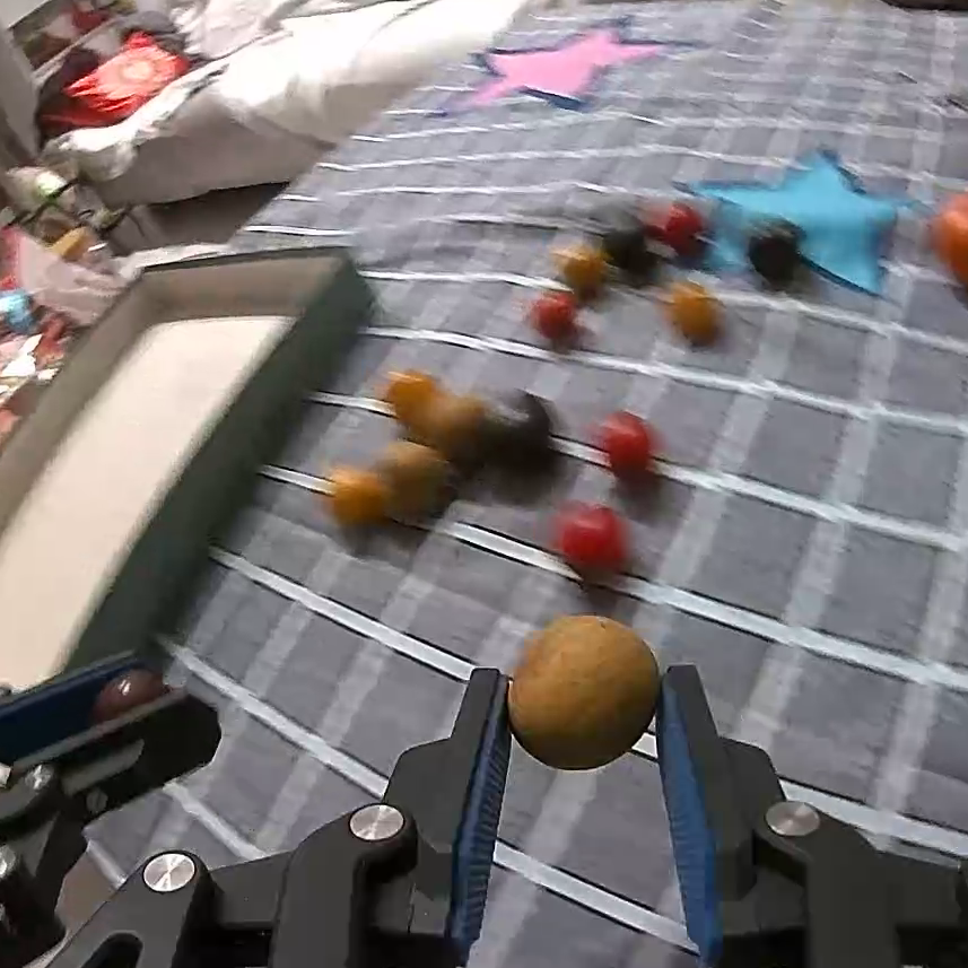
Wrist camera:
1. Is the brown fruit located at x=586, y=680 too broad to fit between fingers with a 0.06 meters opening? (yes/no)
No
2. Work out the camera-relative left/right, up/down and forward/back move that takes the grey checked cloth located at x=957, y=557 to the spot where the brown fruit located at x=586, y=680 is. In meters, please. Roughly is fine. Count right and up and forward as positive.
-0.11, -0.01, -0.07
